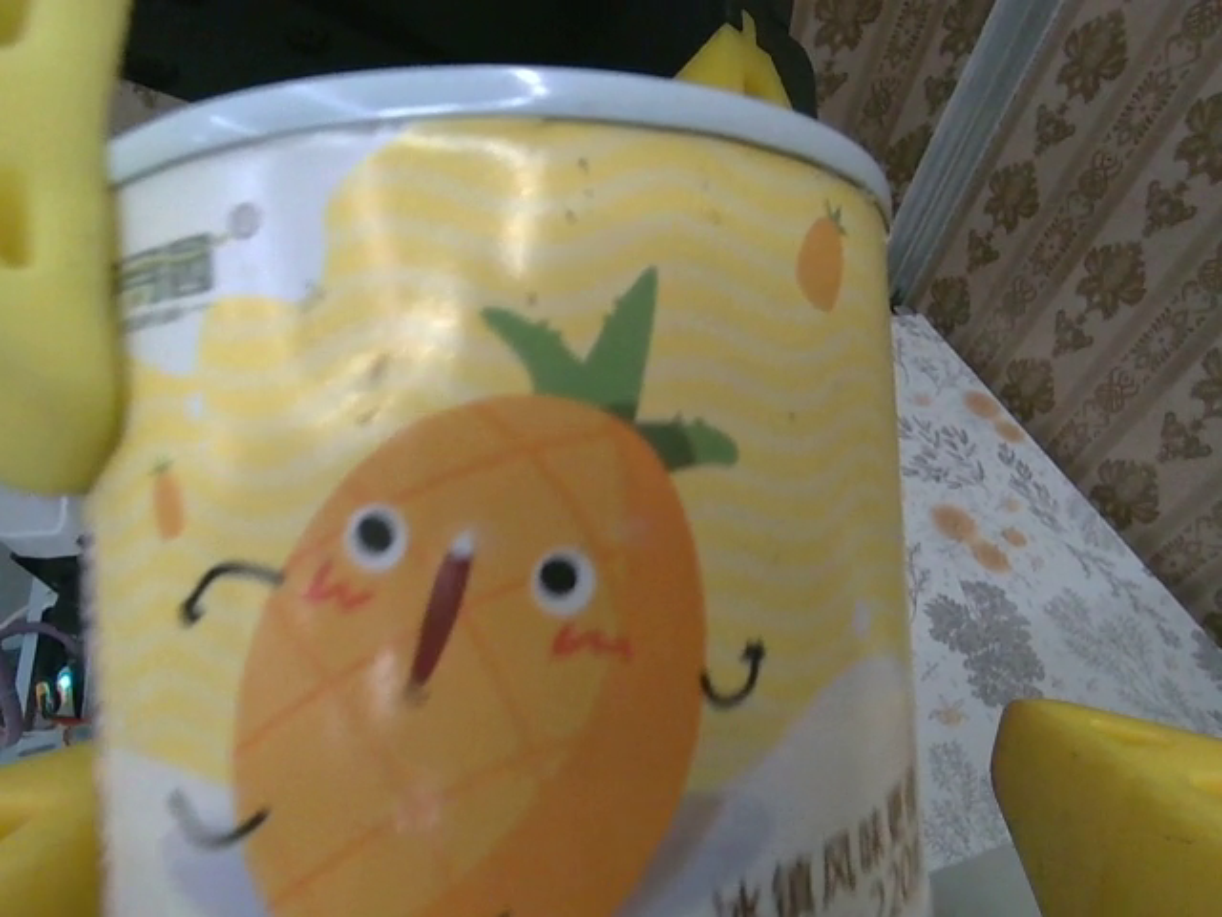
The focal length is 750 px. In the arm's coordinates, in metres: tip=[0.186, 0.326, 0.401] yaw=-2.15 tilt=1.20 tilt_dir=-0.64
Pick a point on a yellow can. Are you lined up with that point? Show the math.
Yellow can: at (346, 572)
Going straight down, the gripper lands: below the picture
Gap right in the picture ≈ -0.026 m
Gap up in the picture ≈ -0.013 m (measured in the arm's xy plane; from this camera angle, the point appears above the landing spot)
Picture right, in the arm's axes = (cos(yaw), sin(yaw)) = (cos(-2.15), sin(-2.15)) = (-0.547, -0.837)
Picture up, in the arm's axes = (-sin(yaw), cos(yaw)) = (0.837, -0.547)
Move = gap right × picture right + gap up × picture up = -0.026 × (-0.547, -0.837) + (-0.013) × (0.837, -0.547) = (0.003, 0.029) m
New position = tip + move = (0.186, 0.326) + (0.003, 0.029) = (0.189, 0.355) m
Distance to move = √(0.003² + 0.029²) = 0.029 m
Lined up (within 0.02 m)? 0.029 ≥ 0.02, so no
